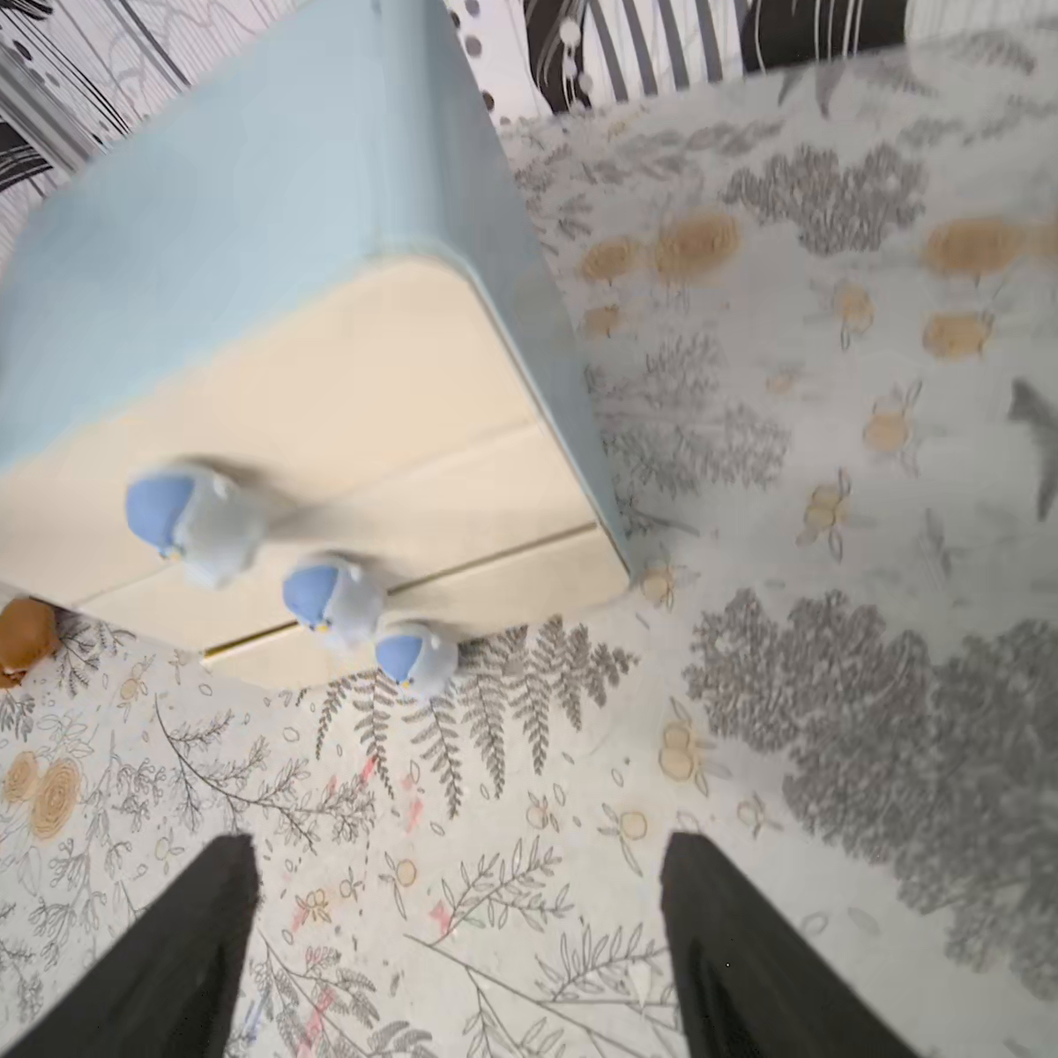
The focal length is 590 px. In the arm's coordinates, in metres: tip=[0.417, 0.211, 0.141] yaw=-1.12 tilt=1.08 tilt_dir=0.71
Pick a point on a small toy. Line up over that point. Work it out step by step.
Small toy: at (193, 512)
Spot straight below the gripper: (627, 899)
Offset right in the picture ≈ -0.059 m
Offset up in the picture ≈ 0.067 m
Picture right, in the arm's axes = (cos(yaw), sin(yaw)) = (cos(-1.12), sin(-1.12)) = (0.436, -0.900)
Picture up, in the arm's axes = (-sin(yaw), cos(yaw)) = (0.900, 0.436)
Move = offset right × picture right + offset up × picture up = -0.059 × (0.436, -0.900) + 0.067 × (0.900, 0.436) = (0.035, 0.082) m
Goal = tip + move = (0.417, 0.211) + (0.035, 0.082) = (0.452, 0.293) m
Length of the move = √(0.035² + 0.082²) = 0.089 m
Lined up before the move (within 0.02 m)? 0.089 ≥ 0.02, so no
